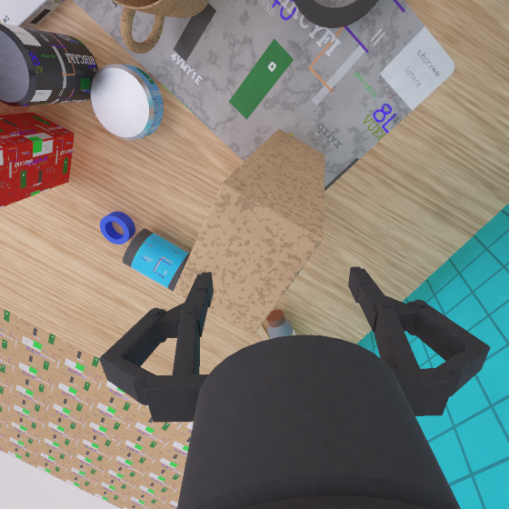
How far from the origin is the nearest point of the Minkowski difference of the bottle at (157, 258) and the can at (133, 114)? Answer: 0.129 m
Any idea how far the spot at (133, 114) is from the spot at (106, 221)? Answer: 0.180 m
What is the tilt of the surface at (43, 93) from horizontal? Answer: 90 degrees
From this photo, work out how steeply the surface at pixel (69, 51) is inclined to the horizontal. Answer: 90 degrees
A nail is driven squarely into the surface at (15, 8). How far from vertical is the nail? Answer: 0 degrees
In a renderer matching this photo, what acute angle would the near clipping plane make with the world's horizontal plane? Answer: 31 degrees
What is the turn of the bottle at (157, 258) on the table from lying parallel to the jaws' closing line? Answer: 32 degrees
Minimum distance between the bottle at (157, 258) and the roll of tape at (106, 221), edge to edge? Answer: 0.018 m
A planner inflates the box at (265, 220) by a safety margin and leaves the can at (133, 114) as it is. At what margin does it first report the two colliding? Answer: 0.142 m
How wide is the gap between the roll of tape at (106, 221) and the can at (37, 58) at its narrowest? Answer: 0.159 m
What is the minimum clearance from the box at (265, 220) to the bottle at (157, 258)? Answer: 0.133 m
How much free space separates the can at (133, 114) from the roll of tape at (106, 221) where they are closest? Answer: 0.125 m
